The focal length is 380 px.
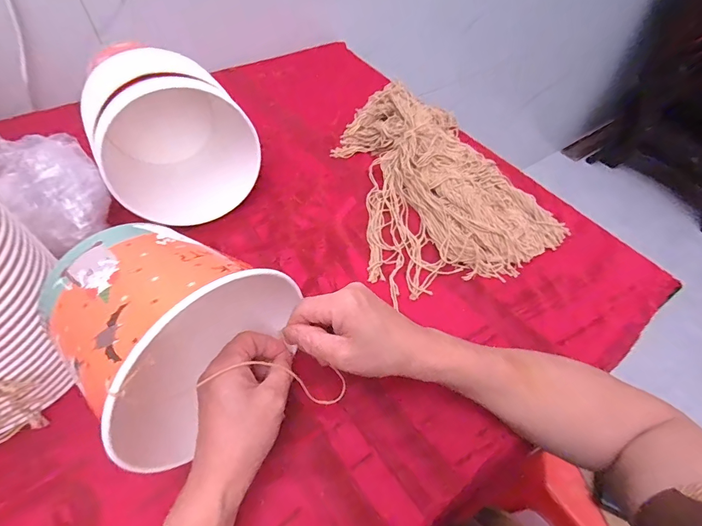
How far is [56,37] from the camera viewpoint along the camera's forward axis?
2.060 feet

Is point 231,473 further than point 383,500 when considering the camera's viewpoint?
No

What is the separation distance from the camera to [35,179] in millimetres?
405

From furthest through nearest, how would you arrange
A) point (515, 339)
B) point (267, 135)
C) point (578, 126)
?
point (578, 126), point (267, 135), point (515, 339)

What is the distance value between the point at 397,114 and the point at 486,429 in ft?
1.524

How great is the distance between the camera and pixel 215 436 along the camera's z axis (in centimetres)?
28.1

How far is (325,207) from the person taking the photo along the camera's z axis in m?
0.528

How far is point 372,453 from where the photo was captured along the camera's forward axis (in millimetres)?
333

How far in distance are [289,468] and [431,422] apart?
0.424 feet

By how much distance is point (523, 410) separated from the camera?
303 mm

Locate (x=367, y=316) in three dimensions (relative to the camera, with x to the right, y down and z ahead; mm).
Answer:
(14, 42, 301)

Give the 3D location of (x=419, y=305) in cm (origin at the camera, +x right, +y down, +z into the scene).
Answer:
(7.7, 4.8, 42.4)

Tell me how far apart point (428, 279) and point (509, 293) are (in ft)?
0.315

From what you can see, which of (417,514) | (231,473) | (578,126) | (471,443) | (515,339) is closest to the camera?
(231,473)

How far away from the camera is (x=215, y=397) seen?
0.940 ft

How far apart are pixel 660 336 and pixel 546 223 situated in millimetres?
1357

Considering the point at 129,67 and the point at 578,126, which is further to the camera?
the point at 578,126

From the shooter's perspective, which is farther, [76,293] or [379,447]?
[379,447]

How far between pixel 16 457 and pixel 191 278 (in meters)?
0.238

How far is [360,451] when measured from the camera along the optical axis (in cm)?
33.4

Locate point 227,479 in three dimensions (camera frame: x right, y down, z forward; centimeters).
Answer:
(-8.3, 14.7, 26.8)

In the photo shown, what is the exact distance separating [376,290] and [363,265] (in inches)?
1.55

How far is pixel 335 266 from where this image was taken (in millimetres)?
461
